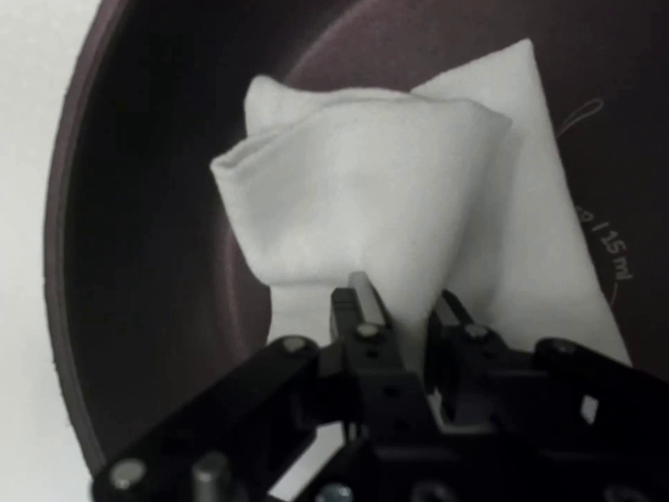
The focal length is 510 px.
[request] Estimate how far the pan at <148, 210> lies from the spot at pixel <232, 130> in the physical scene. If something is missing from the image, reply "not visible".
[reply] 0.043 m
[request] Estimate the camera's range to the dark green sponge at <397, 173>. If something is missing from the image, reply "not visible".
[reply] not visible
